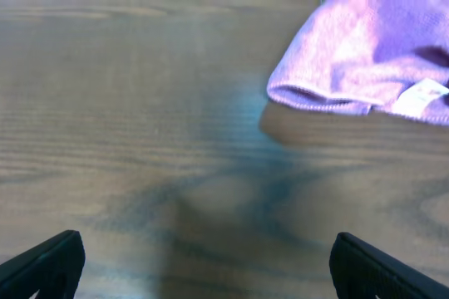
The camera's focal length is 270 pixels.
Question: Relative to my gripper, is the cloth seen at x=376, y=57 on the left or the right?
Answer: Right.

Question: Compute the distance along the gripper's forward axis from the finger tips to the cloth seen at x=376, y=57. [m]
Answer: 0.174 metres.

